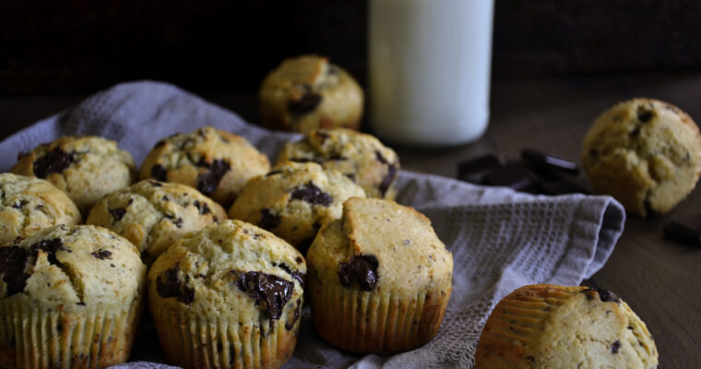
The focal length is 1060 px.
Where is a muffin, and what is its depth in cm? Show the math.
Position in the image: (378, 279)
Edges: (376, 352), (380, 199)
Size in pixels = √((380 - 376)² + (352 - 199)²) = 153 px
Real size ≈ 7.0 cm
Depth = focal length · real size / size in pixels = 1060 · 7.0 / 153 = 48.5 cm
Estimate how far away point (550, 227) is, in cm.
57.2
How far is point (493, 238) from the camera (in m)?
0.576
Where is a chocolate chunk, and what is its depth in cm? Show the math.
Position in the image: (267, 291)
Edges: (240, 275), (286, 303)
Size in pixels = √((286 - 240)² + (303 - 275)²) = 54 px
Real size ≈ 2.3 cm
Depth = focal length · real size / size in pixels = 1060 · 2.3 / 54 = 45.1 cm
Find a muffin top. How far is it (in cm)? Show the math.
Position in the image: (231, 274)
Edges: (149, 270), (302, 279)
Size in pixels = √((302 - 149)² + (279 - 270)²) = 153 px
Real size ≈ 6.8 cm
Depth = focal length · real size / size in pixels = 1060 · 6.8 / 153 = 47.1 cm
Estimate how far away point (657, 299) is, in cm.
52.7
